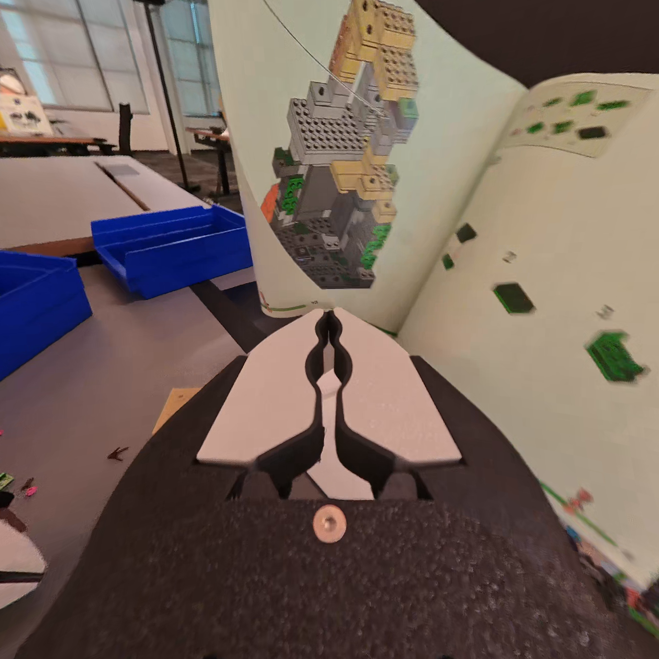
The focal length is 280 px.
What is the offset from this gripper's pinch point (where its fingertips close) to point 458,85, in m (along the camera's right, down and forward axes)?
(0.071, -0.126, 0.009)

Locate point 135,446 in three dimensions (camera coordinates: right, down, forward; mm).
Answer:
(-221, 134, 315)

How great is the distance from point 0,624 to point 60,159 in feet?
5.91

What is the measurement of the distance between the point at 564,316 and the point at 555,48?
153 millimetres

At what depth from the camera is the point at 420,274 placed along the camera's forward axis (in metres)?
0.20

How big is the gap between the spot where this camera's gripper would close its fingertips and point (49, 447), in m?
0.38

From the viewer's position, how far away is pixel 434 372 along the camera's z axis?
8.9 cm

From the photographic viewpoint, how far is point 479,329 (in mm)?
148

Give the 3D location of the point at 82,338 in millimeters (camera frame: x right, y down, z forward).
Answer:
(-401, 15, 448)

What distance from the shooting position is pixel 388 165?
0.506 feet

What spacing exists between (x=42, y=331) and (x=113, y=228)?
30.5 centimetres

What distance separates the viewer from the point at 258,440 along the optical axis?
6.8cm

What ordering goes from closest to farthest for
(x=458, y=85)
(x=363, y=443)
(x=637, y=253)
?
(x=363, y=443) < (x=637, y=253) < (x=458, y=85)

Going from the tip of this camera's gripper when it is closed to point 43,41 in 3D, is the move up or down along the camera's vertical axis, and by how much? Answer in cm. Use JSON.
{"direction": "up", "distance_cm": 507.1}

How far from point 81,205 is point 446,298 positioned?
1.05 metres

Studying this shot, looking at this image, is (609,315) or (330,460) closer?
(609,315)

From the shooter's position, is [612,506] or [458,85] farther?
[458,85]

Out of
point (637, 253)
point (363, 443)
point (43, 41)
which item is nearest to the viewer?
point (363, 443)

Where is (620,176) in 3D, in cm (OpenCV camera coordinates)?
(13.1, -6.9, 12.4)

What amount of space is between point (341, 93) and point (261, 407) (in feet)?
0.47

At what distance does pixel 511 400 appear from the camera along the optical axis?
140 millimetres

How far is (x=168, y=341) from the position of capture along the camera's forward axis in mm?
456

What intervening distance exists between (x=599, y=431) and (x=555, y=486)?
0.03 m

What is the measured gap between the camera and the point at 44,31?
15.834ft

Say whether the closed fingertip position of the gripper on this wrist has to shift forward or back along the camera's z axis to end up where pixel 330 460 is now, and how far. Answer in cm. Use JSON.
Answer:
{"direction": "forward", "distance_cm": 17.1}

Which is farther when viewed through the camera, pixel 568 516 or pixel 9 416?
pixel 9 416

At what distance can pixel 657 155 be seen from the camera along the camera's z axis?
11.9 cm
